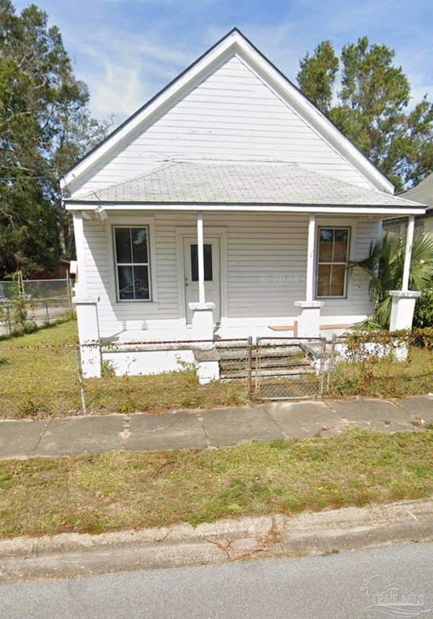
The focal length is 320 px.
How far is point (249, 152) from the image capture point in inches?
321

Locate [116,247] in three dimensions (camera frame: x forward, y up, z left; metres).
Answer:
(7.66, 1.48, 2.37)

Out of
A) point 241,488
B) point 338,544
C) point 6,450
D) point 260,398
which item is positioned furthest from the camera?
point 260,398

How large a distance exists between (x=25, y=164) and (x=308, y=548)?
96.4 ft

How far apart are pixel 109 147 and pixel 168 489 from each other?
23.8 feet

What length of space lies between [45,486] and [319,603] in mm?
2477

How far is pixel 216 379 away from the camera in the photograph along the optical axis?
5.74m

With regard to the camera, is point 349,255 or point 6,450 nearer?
point 6,450

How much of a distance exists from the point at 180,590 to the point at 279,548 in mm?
780

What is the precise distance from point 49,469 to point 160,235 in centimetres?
561

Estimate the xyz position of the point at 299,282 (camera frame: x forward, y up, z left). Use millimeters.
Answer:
(8539, 717, -2196)

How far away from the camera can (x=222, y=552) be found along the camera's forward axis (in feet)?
7.84

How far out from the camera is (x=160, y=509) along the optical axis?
2713 mm

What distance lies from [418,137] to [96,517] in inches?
1168

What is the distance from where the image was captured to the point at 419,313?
818cm

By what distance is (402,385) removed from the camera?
17.7 ft

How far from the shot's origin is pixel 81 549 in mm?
2395

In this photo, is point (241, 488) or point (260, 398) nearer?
point (241, 488)

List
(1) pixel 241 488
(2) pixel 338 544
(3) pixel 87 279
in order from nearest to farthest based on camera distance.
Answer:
(2) pixel 338 544
(1) pixel 241 488
(3) pixel 87 279

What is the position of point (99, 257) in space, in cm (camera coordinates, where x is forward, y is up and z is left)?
(758, 122, 276)

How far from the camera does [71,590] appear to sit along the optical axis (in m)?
2.12

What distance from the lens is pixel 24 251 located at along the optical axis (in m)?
24.3
